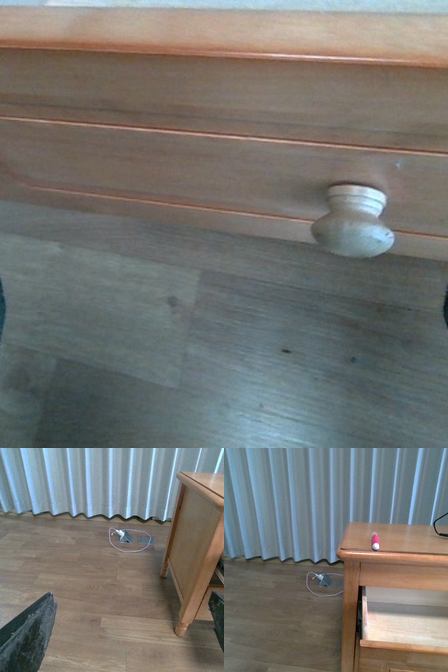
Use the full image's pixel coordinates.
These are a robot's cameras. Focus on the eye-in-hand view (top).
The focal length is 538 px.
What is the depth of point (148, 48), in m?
0.13
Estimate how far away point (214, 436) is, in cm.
45.4
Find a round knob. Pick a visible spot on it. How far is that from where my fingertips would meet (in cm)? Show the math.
Where the fingertips would meet: at (212, 288), depth ≈ 10.0 cm
Round knob: at (354, 219), depth ≈ 16.3 cm
Forward = object depth - fingertip depth = 16.3 - 10.0 = 6.3 cm
Right of the fingertips ≈ 4.8 cm
Down from the fingertips ≈ -0.7 cm
Straight-line distance = sqrt(forward^2 + right^2 + down^2) = sqrt(6.3^2 + 4.8^2 + (-0.7)^2) = 8.0 cm
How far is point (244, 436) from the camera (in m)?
0.45
